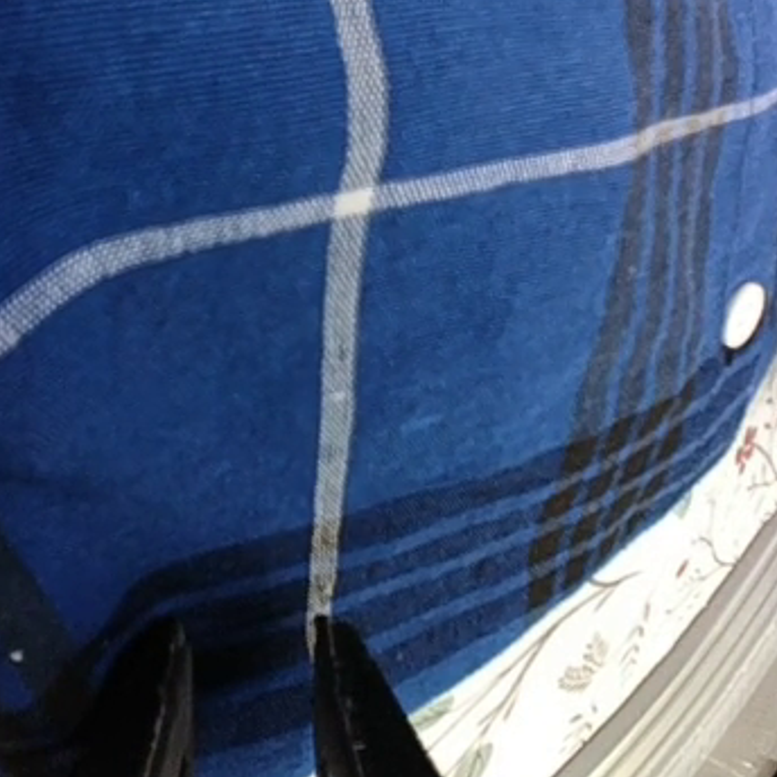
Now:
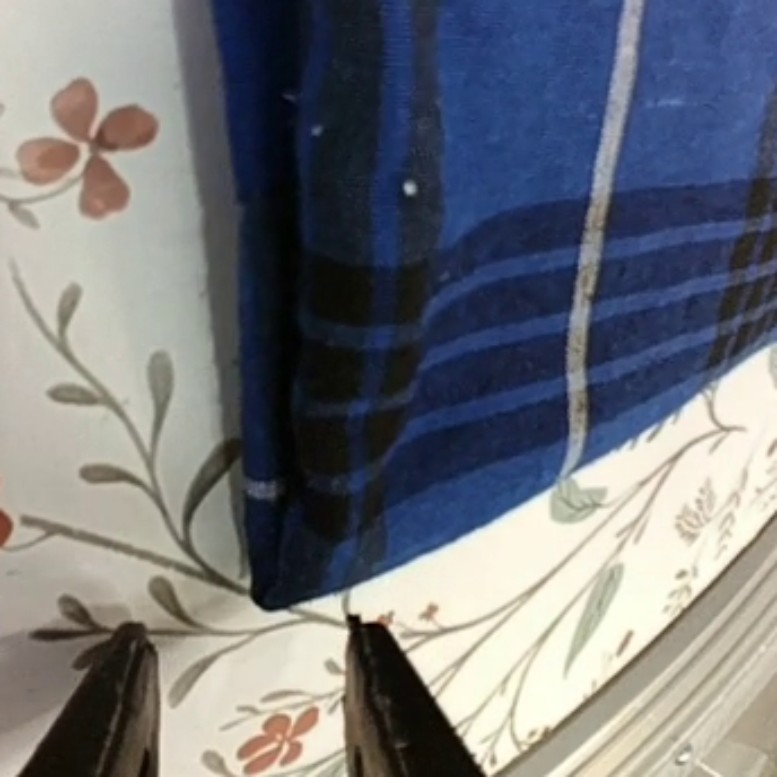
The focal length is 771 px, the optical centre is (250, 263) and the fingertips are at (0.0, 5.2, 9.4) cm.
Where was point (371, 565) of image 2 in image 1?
out of view
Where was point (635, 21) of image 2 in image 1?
[346, 364]
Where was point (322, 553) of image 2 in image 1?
out of view
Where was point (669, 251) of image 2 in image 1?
[443, 539]
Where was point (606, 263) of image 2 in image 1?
[348, 570]
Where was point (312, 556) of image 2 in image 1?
out of view
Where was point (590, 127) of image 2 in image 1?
[297, 472]
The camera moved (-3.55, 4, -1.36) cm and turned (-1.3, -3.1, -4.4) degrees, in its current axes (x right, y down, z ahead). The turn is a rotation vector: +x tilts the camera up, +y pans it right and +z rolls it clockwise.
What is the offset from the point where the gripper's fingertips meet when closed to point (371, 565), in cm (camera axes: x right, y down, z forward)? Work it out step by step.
In image 1: out of view, so can't triangulate
Depth by eye: about 9.9 cm
Right of the camera: about 1.7 cm
Down from the camera: about 4.1 cm
From the fingertips = (right, down, depth) - fingertips = (1.7, 4.1, 9.9) - (0.0, 5.2, 9.4) = (1.7, -1.1, 0.5) cm
Between the fingers? maybe
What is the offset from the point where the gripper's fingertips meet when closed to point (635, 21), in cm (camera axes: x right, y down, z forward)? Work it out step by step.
In image 1: (346, 364)
Lens distortion: too large to triangulate
Depth by eye: about 8.6 cm
Right of the camera: about 4.9 cm
Down from the camera: about -3.1 cm
From the fingertips = (right, down, depth) - fingertips = (4.9, -3.1, 8.6) - (0.0, 5.2, 9.4) = (4.9, -8.3, -0.8) cm
Between the fingers? no
